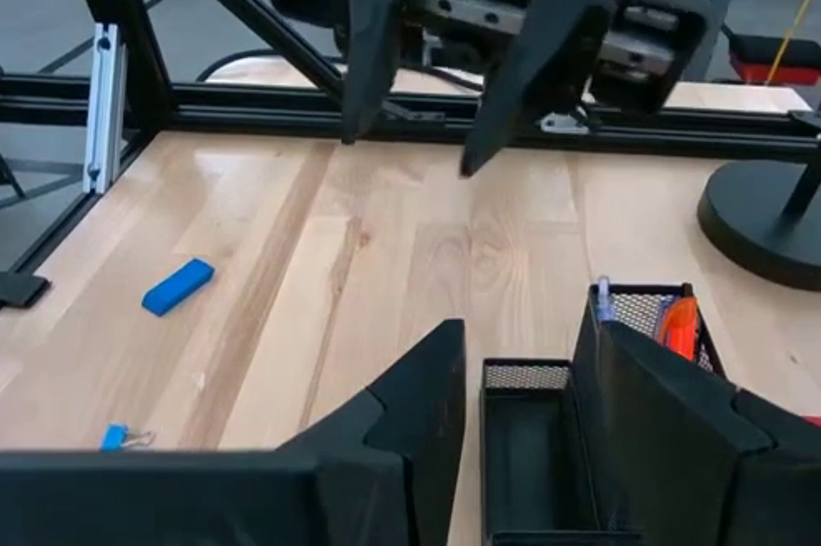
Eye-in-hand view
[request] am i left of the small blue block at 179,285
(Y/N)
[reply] N
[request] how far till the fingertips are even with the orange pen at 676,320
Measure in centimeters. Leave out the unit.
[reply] 12.3
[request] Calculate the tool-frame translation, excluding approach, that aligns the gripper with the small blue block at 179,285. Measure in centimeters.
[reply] left 22.5, down 10.4
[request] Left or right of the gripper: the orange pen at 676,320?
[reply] right
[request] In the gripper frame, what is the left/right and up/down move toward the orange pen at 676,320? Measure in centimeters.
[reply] right 8.1, down 6.2
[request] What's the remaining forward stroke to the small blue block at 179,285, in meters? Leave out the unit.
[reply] 0.254
